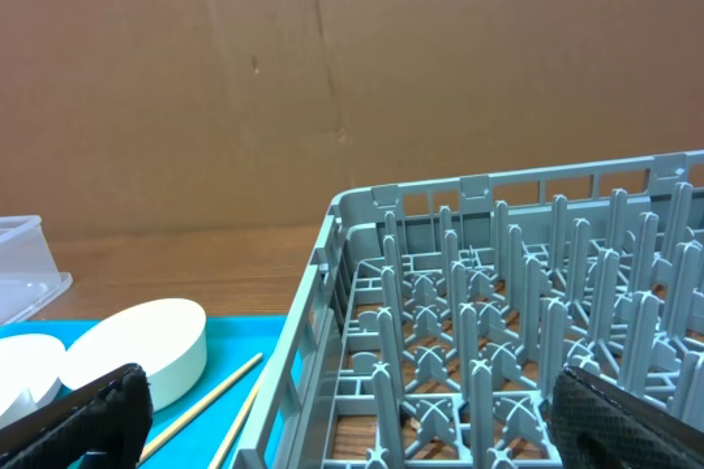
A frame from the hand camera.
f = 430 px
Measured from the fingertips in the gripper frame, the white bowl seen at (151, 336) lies 18.1 cm to the left, 17.4 cm down and 23.6 cm forward.
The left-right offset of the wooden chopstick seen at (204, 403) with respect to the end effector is 11.9 cm to the left.
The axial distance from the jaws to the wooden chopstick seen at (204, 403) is 18.2 cm.
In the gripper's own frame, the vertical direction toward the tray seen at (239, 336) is down.
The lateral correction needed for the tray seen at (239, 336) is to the left.
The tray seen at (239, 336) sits 42.5 cm from the camera.
